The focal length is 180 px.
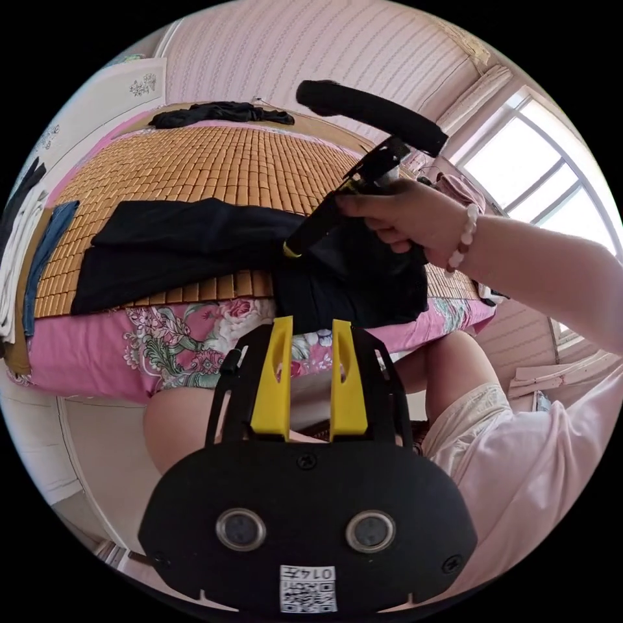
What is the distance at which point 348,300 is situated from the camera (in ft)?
1.220

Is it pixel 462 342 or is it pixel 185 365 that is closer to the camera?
pixel 185 365

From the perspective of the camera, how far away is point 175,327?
0.246 m

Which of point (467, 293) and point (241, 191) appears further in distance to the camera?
point (467, 293)

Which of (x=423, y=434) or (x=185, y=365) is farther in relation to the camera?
(x=423, y=434)

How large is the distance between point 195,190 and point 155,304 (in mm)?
336

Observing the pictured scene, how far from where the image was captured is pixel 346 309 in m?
0.365

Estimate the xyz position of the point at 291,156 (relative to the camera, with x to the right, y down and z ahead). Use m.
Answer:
(-0.103, -0.705, 0.614)

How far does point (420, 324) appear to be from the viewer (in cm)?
49.5

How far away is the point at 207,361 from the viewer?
0.839ft

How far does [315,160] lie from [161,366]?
3.139 ft

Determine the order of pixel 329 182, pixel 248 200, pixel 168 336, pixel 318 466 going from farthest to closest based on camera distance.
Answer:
pixel 329 182, pixel 248 200, pixel 168 336, pixel 318 466

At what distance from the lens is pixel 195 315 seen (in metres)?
0.265

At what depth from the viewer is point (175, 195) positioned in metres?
0.322

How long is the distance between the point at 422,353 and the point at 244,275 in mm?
707

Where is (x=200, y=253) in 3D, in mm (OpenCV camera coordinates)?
(-200, -111, 272)

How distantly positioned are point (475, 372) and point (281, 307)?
562 millimetres

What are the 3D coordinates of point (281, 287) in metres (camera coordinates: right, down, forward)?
(-0.058, -0.052, 0.315)

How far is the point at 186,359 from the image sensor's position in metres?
0.244

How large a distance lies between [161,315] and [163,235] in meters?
0.139

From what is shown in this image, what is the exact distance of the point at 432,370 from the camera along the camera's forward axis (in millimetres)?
569

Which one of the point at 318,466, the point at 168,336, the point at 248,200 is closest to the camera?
the point at 318,466

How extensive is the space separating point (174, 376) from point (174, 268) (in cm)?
18.0
